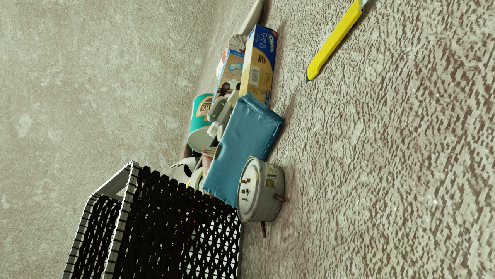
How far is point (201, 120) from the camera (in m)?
0.939
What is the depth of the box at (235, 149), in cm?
66.7
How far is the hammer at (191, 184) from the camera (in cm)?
87.1
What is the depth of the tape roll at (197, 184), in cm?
84.3
